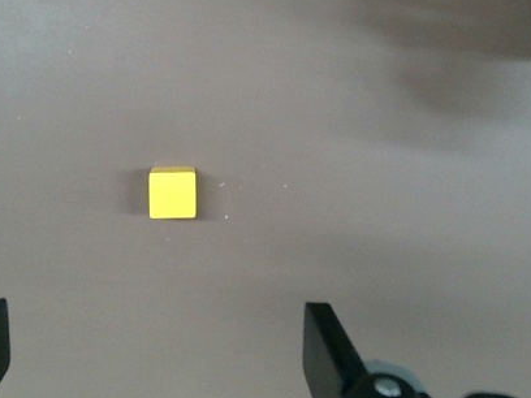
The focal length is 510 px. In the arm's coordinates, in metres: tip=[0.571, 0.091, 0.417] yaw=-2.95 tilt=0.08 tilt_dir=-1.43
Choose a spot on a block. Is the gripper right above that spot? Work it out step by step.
Block: pixel (172, 193)
Where the gripper would land: (180, 175)
Offset right in the picture ~ -0.009 m
Offset up in the picture ~ -0.019 m
Picture right, in the arm's axes = (cos(yaw), sin(yaw)) = (cos(-2.95), sin(-2.95)) = (-0.982, -0.190)
Picture up, in the arm's axes = (-sin(yaw), cos(yaw)) = (0.190, -0.982)
Move = offset right * picture right + offset up * picture up = -0.009 * (-0.982, -0.190) + (-0.019) * (0.190, -0.982) = (0.005, 0.020) m
New position = tip + move = (0.571, 0.091) + (0.005, 0.020) = (0.576, 0.111) m
Length of the move = sqrt(0.005**2 + 0.020**2) = 0.021 m
Lined up (within 0.02 m)? 0.021 >= 0.02, so no
